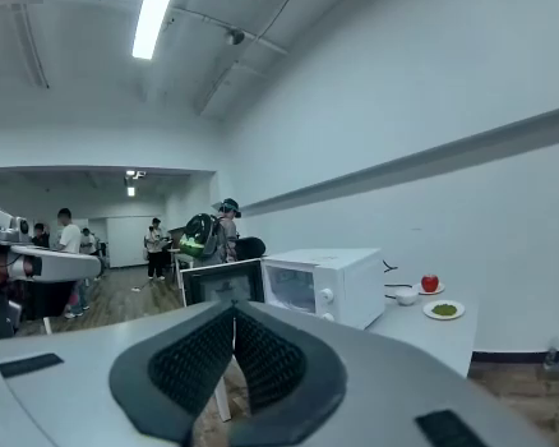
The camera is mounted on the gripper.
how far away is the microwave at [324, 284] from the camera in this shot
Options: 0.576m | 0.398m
0.576m
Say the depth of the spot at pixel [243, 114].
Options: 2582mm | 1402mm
2582mm
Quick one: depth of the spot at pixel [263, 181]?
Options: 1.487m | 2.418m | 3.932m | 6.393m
2.418m
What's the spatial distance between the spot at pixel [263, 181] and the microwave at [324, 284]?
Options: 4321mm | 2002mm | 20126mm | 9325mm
2002mm
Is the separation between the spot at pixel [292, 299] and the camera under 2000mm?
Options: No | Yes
Yes
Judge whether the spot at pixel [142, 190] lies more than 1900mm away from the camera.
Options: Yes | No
Yes
